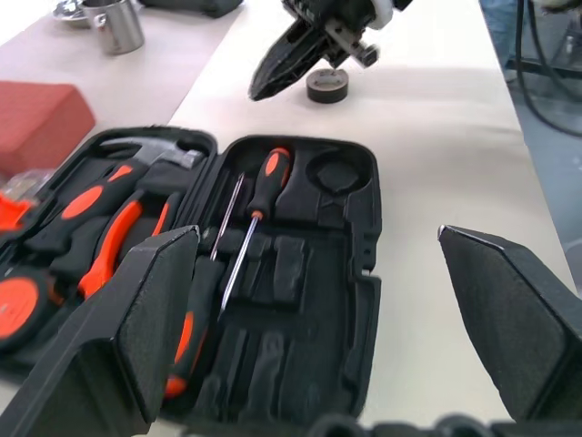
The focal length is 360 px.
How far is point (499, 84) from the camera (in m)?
0.409
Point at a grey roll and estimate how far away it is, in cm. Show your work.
Position in the image: (327, 85)
Edges: (306, 86), (347, 86)
Size in pixels = 347 - 306 = 41 px
Actual size ≈ 4.6 cm
Distance from the camera = focal length × actual size / size in pixels = 360 × 4.6 / 41 = 40.4 cm
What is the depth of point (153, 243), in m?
0.082
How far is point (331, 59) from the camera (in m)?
0.326
